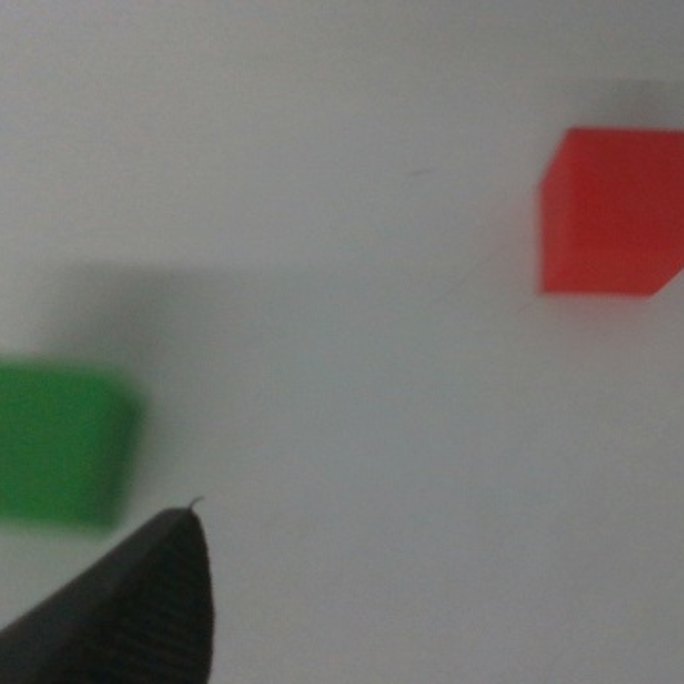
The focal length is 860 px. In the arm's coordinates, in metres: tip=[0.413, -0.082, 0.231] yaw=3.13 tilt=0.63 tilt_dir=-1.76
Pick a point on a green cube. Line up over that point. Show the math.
Green cube: at (25, 441)
Where the gripper would land: (396, 556)
Gap right in the image ≈ -0.120 m
Gap up in the image ≈ 0.042 m
Image right, in the arm's axes = (cos(yaw), sin(yaw)) = (cos(3.13), sin(3.13)) = (-1.000, 0.012)
Image up, in the arm's axes = (-sin(yaw), cos(yaw)) = (-0.012, -1.000)
Move = gap right × image right + gap up × image up = -0.120 × (-1.000, 0.012) + 0.042 × (-0.012, -1.000) = (0.119, -0.043) m
Goal = tip + move = (0.413, -0.082) + (0.119, -0.043) = (0.532, -0.125) m
Length of the move = √(0.119² + (-0.043)²) = 0.127 m
Lined up before moving (within 0.02 m)? 0.127 ≥ 0.02, so no
